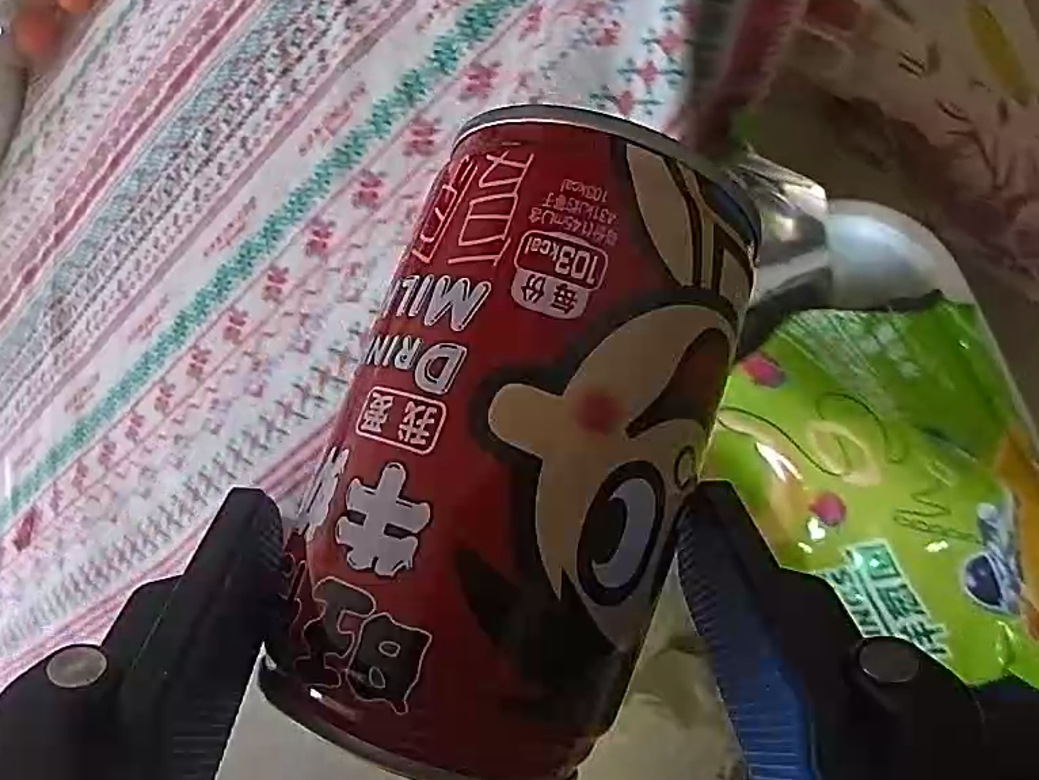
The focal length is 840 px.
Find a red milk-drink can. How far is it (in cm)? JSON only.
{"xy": [480, 531], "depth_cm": 9.2}
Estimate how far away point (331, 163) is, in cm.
31.6
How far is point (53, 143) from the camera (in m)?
0.557
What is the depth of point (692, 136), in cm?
22.0
